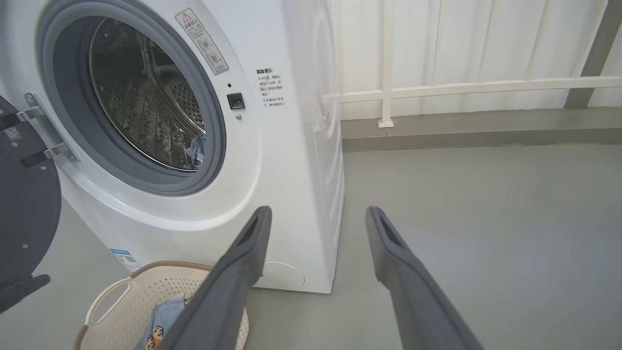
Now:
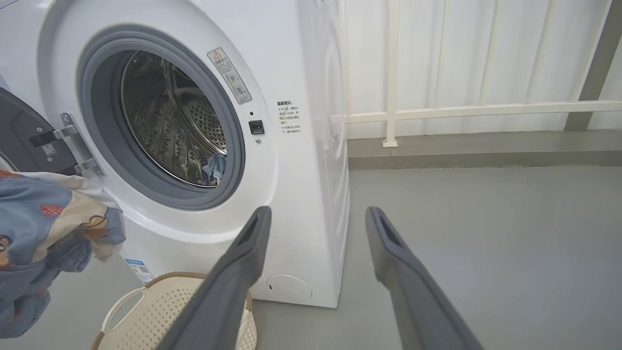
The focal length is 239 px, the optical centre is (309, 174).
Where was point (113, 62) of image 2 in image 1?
[76, 33]
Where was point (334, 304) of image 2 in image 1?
[328, 290]
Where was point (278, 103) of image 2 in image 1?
[257, 71]
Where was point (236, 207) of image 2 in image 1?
[221, 191]
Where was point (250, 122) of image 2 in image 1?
[229, 96]
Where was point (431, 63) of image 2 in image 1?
[429, 38]
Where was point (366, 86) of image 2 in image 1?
[360, 63]
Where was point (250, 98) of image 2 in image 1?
[226, 67]
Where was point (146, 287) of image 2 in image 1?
[132, 277]
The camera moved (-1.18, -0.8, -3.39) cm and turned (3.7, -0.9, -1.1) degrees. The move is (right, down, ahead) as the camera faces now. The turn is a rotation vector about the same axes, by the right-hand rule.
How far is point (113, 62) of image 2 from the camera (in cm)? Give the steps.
In image 1: (76, 33)
Lens distortion: too large to triangulate
Estimated depth ~ 39.4 cm
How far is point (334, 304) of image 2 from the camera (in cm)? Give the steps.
In image 1: (328, 290)
Lens distortion: small
With the camera's turn undone = (328, 290) rotated by (-3.7, 0.9, 1.1) degrees = (330, 310)
Parallax in y = 310 - 304 = 6 px, too small to triangulate
Estimated depth ~ 52.5 cm
